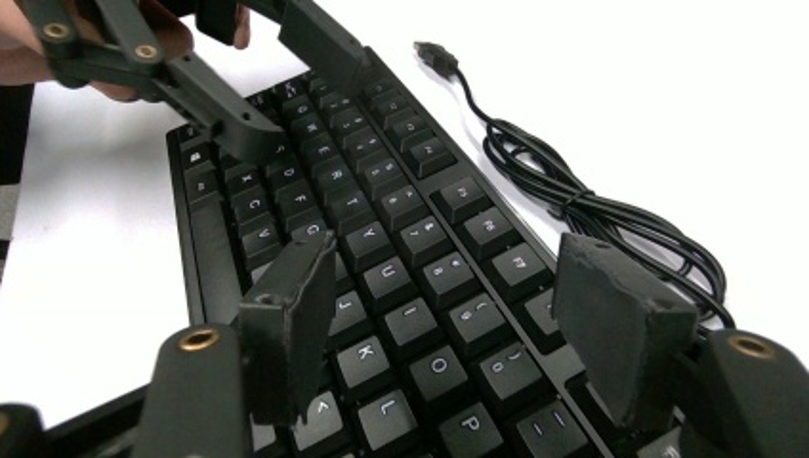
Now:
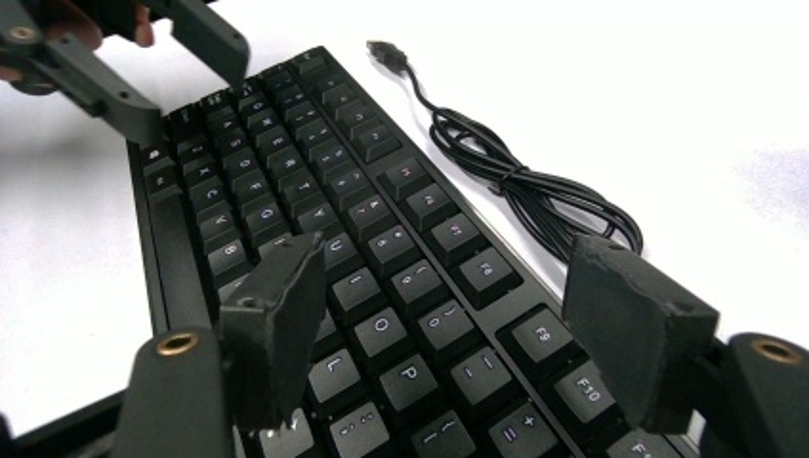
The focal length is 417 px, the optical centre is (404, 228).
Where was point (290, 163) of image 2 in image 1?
[337, 174]
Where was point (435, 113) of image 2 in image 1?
[490, 125]
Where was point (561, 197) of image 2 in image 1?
[631, 227]
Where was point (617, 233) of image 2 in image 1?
[694, 272]
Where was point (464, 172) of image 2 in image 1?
[520, 191]
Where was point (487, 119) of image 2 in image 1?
[544, 132]
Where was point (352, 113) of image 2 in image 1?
[402, 122]
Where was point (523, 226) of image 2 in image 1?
hidden
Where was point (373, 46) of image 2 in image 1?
[420, 48]
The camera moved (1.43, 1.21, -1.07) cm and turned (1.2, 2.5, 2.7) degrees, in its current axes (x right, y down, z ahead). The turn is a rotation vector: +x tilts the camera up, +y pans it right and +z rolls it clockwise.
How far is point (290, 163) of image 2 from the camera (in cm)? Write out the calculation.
Match in image 1: (337, 174)
Lens distortion: small
With the camera's turn undone = (337, 174) rotated by (-1.2, -2.5, -2.7) degrees = (316, 186)
Shift in x = 316 - 290 = 26 px
Pixels from centre = 316 - 404 = -88 px
Depth = (focal length * move right - pixels from centre * move ahead) / shift = (417 * 1.43 - (-88) * (-1.07)) / 26 = (596.31 - 94.16) / 26 = 502.15 / 26 = 19.3 cm
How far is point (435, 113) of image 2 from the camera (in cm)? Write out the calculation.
Match in image 1: (490, 125)
Lens distortion: small
With the camera's turn undone = (490, 125) rotated by (-1.2, -2.5, -2.7) degrees = (466, 132)
Shift in x = 466 - 435 = 31 px
Pixels from centre = 466 - 404 = 62 px
Depth = (focal length * move right - pixels from centre * move ahead) / shift = (417 * 1.43 - 62 * (-1.07)) / 31 = (596.31 - (-66.34)) / 31 = 662.65 / 31 = 21.4 cm
